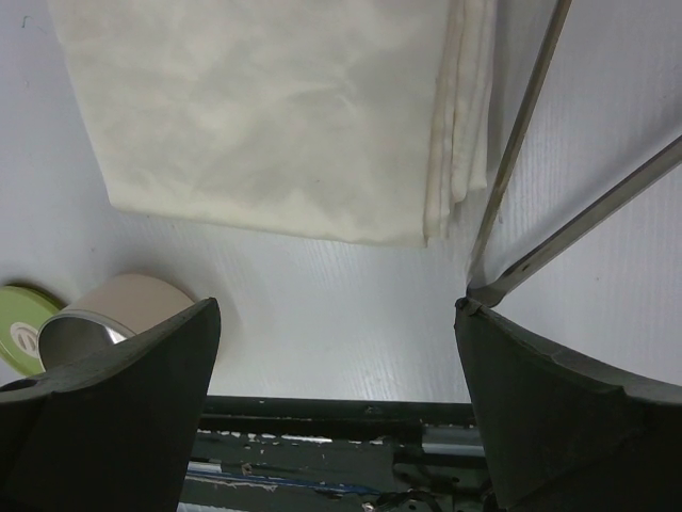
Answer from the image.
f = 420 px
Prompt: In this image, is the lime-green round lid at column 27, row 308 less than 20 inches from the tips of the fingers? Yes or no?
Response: yes

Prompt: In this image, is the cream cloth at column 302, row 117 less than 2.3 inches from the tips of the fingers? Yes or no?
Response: no

